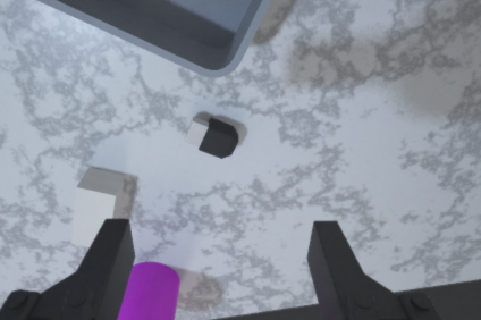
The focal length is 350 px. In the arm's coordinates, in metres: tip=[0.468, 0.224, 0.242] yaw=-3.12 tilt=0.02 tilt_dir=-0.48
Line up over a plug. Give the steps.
Plug: pixel (212, 136)
Spot straight below the gripper: (226, 90)
Offset right in the image ≈ -0.010 m
Offset up in the image ≈ -0.028 m
Image right, in the arm's axes = (cos(yaw), sin(yaw)) = (cos(-3.12), sin(-3.12)) = (-1.000, -0.022)
Image up, in the arm's axes = (-sin(yaw), cos(yaw)) = (0.022, -1.000)
Move = offset right × image right + offset up × image up = -0.010 × (-1.000, -0.022) + (-0.028) × (0.022, -1.000) = (0.009, 0.028) m
Goal = tip + move = (0.468, 0.224) + (0.009, 0.028) = (0.477, 0.252) m
Length of the move = √(0.009² + 0.028²) = 0.029 m
Lined up to begin with (within 0.02 m)? 0.029 ≥ 0.02, so no
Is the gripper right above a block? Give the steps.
Block: pixel (95, 203)
Spot straight below the gripper: (226, 90)
Offset right in the image ≈ -0.099 m
Offset up in the image ≈ -0.083 m
Image right, in the arm's axes = (cos(yaw), sin(yaw)) = (cos(-3.12), sin(-3.12)) = (-1.000, -0.022)
Image up, in the arm's axes = (-sin(yaw), cos(yaw)) = (0.022, -1.000)
Move = offset right × image right + offset up × image up = -0.099 × (-1.000, -0.022) + (-0.083) × (0.022, -1.000) = (0.097, 0.085) m
Goal = tip + move = (0.468, 0.224) + (0.097, 0.085) = (0.565, 0.309) m
Length of the move = √(0.097² + 0.085²) = 0.129 m
Lined up (within 0.02 m)? 0.129 ≥ 0.02, so no
